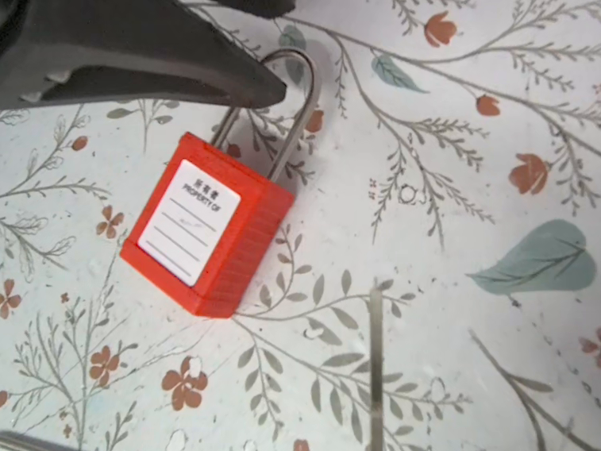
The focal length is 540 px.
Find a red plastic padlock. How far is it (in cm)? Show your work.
Location: (205, 229)
Edges: (179, 144), (290, 206)
Size in the image = √((290 - 179)² + (206 - 144)²) = 127 px
Real size ≈ 4.2 cm
Distance = focal length × real size / size in the image = 540 × 4.2 / 127 = 17.9 cm
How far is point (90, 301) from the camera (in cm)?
20.1
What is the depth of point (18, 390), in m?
0.203
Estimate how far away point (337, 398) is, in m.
0.163
